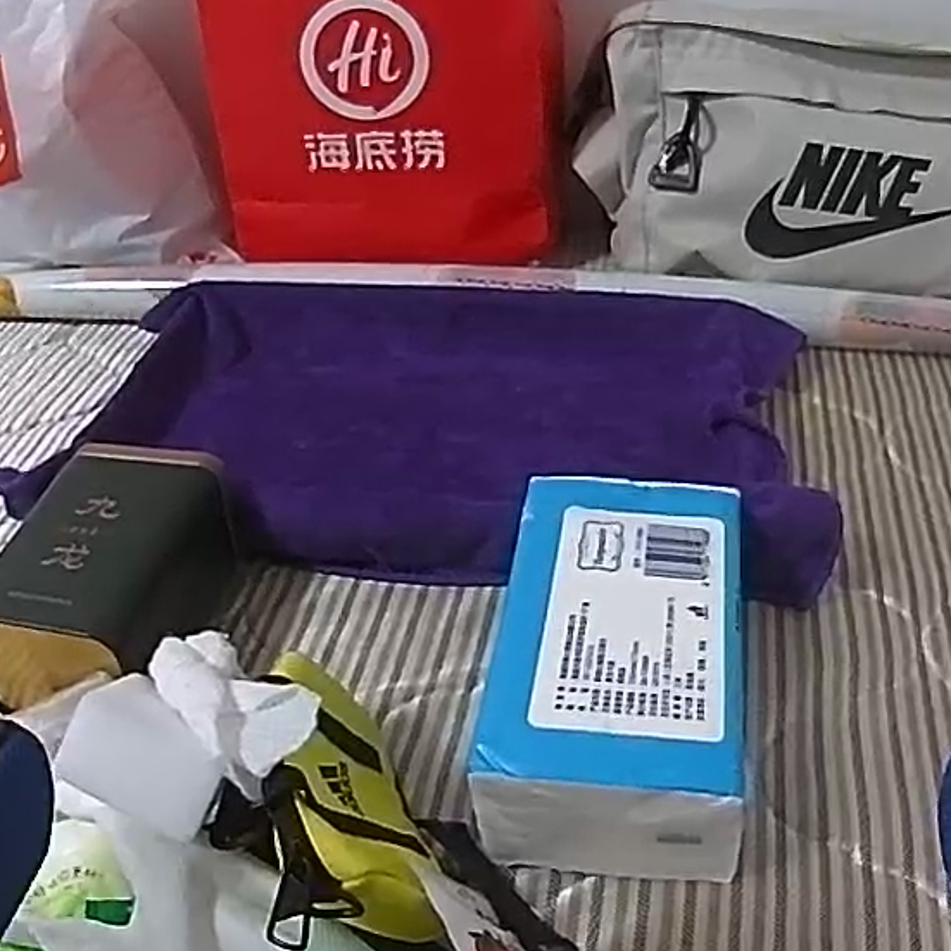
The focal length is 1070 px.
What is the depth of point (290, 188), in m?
0.713
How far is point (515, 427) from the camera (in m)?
0.575
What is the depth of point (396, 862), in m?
0.302
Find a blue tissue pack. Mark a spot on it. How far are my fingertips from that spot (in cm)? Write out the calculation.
Where the fingertips would meet: pixel (503, 720), depth: about 12.9 cm
Blue tissue pack: pixel (603, 762), depth: about 32.3 cm
Ahead = object depth - fingertip depth = 32.3 - 12.9 = 19.4 cm
Right of the fingertips: about 3.3 cm
Down from the fingertips: about 6.9 cm
Distance = sqrt(ahead^2 + right^2 + down^2) = sqrt(19.4^2 + 3.3^2 + 6.9^2) = 20.9 cm
